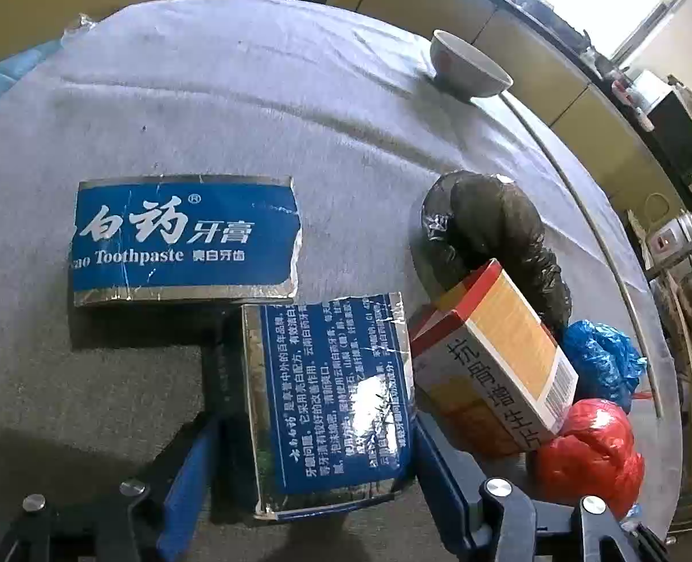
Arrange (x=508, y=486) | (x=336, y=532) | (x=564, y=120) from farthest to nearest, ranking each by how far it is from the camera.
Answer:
(x=564, y=120), (x=336, y=532), (x=508, y=486)

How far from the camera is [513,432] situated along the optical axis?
13.6 centimetres

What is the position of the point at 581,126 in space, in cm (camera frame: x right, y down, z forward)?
(92.4, -63.1, 105.4)

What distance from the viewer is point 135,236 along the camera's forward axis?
0.336 ft

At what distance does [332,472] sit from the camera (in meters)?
0.093

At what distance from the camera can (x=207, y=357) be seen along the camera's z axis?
0.428 feet

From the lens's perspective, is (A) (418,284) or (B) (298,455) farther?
(A) (418,284)

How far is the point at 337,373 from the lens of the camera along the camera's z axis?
10.7cm

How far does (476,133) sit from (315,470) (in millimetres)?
359

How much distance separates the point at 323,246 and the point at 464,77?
12.66 inches

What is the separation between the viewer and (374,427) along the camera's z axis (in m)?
0.102

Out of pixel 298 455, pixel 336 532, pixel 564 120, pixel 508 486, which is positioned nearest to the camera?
pixel 508 486

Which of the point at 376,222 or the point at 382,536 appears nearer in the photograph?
the point at 382,536

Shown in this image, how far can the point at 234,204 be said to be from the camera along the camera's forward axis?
122 mm

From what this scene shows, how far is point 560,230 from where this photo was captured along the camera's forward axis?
0.319 metres

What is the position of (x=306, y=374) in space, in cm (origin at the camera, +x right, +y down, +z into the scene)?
(-1.2, 2.8, 10.4)

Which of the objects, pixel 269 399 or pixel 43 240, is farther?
pixel 43 240

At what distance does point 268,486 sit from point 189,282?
2.67 inches

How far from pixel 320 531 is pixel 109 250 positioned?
13.1 centimetres

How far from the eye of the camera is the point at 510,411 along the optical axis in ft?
0.433

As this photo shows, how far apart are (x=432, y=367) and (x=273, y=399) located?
0.258 ft

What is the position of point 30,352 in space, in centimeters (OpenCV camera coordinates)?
(-12.7, 2.4, 9.8)

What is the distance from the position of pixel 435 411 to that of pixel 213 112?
222 millimetres
